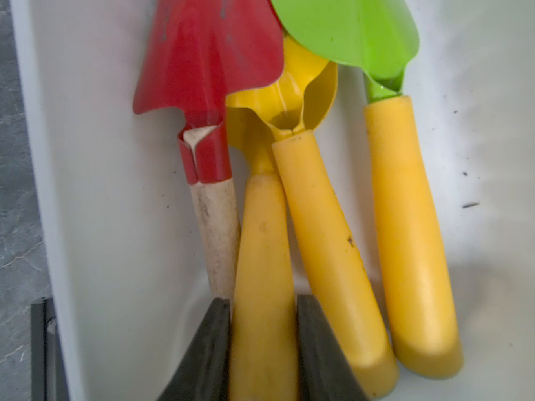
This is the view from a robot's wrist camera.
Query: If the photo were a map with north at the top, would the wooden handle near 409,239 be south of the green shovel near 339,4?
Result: yes
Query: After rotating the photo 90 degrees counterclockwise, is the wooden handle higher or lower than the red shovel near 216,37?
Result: higher
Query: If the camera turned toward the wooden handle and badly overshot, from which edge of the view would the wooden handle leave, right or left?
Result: left
